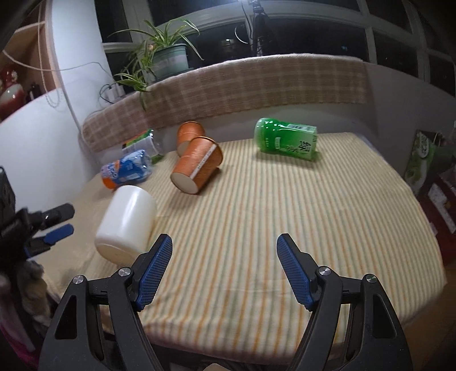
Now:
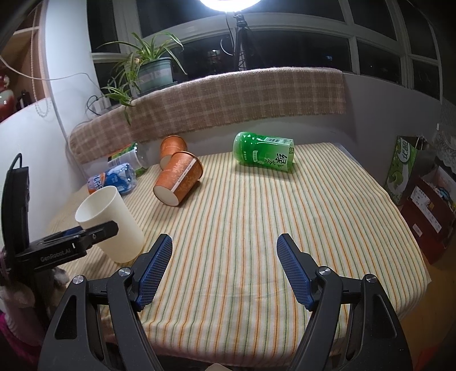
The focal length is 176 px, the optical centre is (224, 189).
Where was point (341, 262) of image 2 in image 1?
[366, 259]
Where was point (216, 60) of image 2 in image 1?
[230, 49]
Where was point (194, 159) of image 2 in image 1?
[214, 145]
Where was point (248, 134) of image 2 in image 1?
[270, 120]
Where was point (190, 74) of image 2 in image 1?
[206, 61]
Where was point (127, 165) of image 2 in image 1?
[142, 151]
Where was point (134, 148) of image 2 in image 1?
[150, 135]
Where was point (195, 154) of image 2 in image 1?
[215, 140]
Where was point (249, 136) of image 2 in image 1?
[271, 122]
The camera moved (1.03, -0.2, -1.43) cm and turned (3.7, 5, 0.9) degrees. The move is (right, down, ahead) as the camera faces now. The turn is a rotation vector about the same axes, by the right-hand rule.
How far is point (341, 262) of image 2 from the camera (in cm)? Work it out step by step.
Match in image 1: (366, 259)
Lens distortion: too large to triangulate
Estimated depth ≈ 16.0 cm
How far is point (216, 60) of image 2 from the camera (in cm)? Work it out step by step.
Match in image 1: (230, 49)
Lens distortion: too large to triangulate
Estimated depth ≈ 93.2 cm
